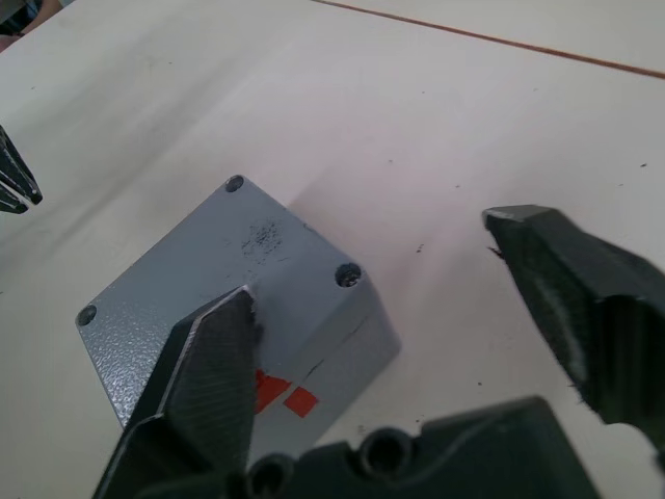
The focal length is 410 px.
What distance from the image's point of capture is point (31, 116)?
31.6 centimetres

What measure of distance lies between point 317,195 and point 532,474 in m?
0.150

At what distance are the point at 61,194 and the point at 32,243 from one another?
0.121 ft

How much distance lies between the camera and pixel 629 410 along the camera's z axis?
6.4cm

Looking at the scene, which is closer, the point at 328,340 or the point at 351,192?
the point at 328,340

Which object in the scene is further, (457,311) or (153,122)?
(153,122)

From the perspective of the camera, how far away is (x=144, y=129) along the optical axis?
26.9 centimetres

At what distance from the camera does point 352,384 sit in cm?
12.4

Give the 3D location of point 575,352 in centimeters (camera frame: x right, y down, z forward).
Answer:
(4.2, 1.9, 7.0)

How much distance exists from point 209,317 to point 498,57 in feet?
0.691

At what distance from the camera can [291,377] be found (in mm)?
103

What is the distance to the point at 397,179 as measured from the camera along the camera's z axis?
0.179 m

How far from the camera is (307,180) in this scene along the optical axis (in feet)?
0.626

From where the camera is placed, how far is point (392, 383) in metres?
0.130

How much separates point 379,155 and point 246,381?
12.8 cm

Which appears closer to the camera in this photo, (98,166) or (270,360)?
(270,360)

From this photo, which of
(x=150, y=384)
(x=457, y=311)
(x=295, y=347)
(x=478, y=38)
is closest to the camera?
(x=150, y=384)

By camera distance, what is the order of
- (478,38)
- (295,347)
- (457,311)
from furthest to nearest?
(478,38) → (457,311) → (295,347)

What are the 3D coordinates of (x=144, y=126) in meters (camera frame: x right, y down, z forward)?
(-0.125, -0.079, 0.271)

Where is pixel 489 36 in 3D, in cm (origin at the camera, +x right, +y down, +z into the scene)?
(9.0, -11.8, 23.0)

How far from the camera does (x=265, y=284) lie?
110 mm

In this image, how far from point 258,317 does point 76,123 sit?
277 millimetres

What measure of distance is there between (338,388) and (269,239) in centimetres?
4.8
